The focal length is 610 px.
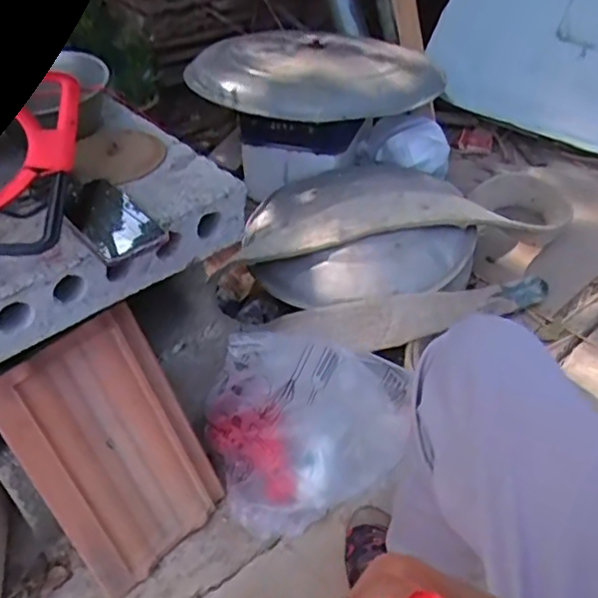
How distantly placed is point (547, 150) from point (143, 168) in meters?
1.118

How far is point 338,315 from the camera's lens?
106.1 cm

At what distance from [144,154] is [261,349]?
0.309 metres

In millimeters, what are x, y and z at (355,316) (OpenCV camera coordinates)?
(98, 30, 1056)

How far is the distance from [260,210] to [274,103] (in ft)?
0.798

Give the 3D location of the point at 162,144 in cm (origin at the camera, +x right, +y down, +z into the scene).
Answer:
(-18.9, -21.5, 84.6)

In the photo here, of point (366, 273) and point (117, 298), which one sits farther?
point (366, 273)

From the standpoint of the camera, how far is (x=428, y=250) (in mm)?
1095

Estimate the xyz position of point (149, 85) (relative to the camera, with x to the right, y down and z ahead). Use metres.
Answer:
(-0.485, -0.691, 1.967)

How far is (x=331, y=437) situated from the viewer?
84.7 cm

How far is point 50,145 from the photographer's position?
0.709 m

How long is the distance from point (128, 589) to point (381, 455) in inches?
14.74

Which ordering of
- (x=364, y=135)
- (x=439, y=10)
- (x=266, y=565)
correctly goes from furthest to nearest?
(x=439, y=10), (x=364, y=135), (x=266, y=565)

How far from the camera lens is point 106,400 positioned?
2.598 ft

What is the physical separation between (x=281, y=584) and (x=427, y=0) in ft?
7.372

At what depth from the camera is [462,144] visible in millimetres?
1775

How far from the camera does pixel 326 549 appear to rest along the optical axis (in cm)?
83.5

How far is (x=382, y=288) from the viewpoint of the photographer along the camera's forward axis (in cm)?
106.0

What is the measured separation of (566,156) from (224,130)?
1006 millimetres

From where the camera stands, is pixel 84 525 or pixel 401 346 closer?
pixel 84 525

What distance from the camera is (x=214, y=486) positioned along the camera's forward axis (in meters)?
0.879

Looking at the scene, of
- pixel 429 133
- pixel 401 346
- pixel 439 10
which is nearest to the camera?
pixel 401 346

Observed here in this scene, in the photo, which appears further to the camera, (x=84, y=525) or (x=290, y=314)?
(x=290, y=314)
